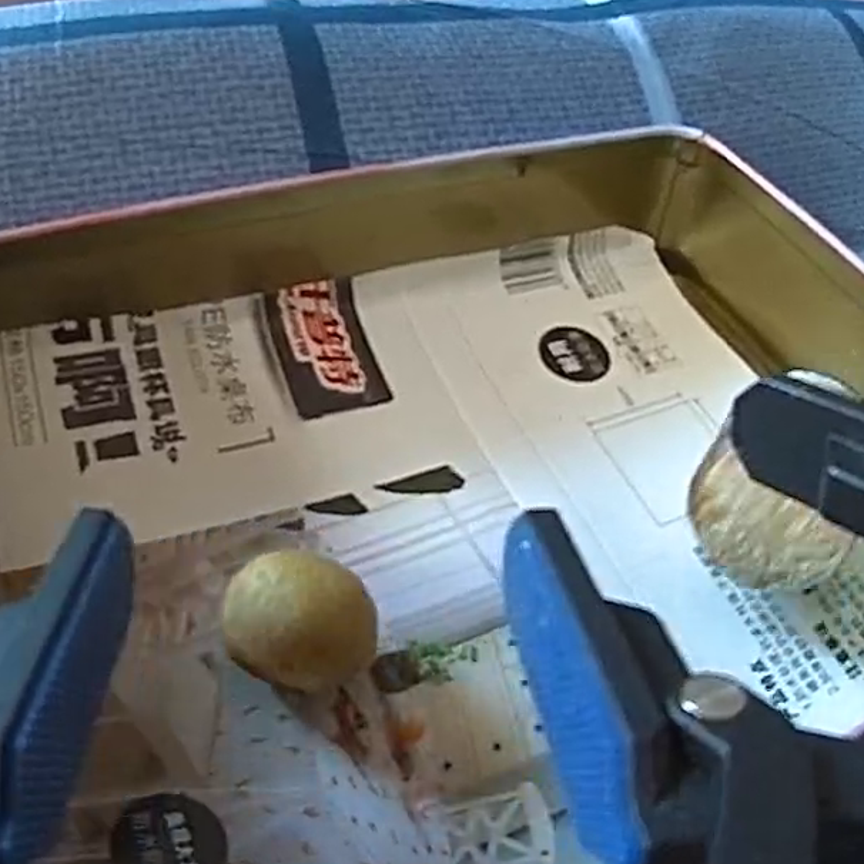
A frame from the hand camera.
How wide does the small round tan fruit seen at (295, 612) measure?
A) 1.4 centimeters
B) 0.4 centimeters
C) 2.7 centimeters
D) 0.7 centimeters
C)
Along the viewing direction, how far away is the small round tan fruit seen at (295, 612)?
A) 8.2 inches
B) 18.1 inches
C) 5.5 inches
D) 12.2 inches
C)
